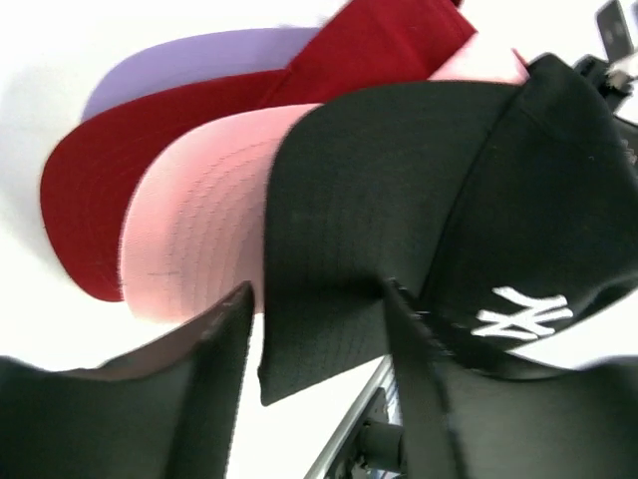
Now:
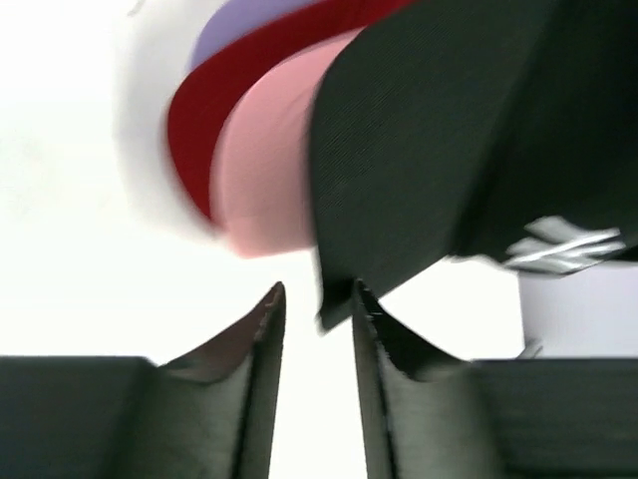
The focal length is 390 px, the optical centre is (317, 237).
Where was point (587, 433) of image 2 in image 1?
on the gripper
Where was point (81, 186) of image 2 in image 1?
out of view
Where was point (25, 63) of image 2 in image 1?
out of view
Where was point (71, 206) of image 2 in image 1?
out of view
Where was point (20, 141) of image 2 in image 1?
out of view
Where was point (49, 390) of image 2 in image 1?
on the gripper
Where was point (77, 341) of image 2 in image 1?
out of view
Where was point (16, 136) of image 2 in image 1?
out of view
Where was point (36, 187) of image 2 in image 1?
out of view
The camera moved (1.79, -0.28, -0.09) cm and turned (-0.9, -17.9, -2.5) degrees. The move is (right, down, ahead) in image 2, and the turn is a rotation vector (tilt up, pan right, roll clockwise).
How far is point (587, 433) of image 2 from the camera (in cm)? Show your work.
Same point in image 1: it moves with the camera, so can't triangulate
Estimated depth ≈ 3.0 cm
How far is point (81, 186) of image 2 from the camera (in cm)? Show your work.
Same point in image 1: out of view, so can't triangulate
Estimated depth ≈ 22.2 cm
